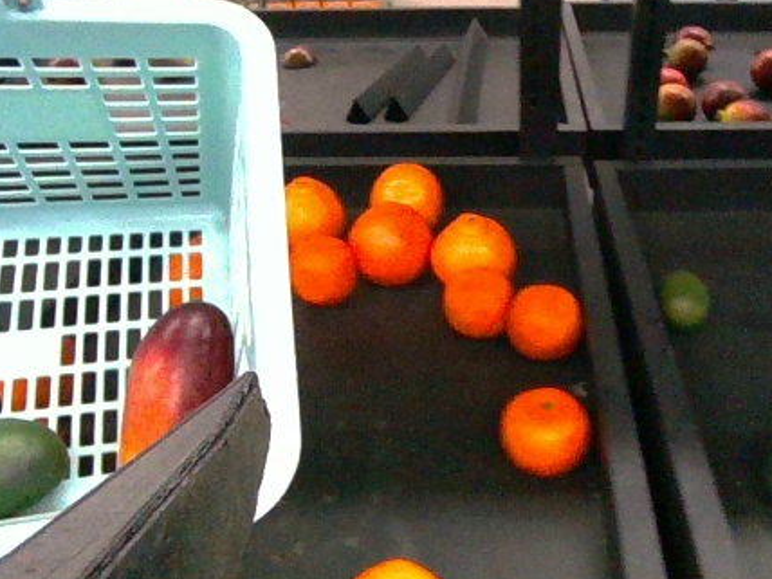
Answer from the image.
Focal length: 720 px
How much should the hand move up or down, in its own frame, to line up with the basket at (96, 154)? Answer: You'd move 0.117 meters down.
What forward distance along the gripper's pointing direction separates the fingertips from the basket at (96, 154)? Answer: Something like 0.343 meters.
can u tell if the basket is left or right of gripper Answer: That's left.
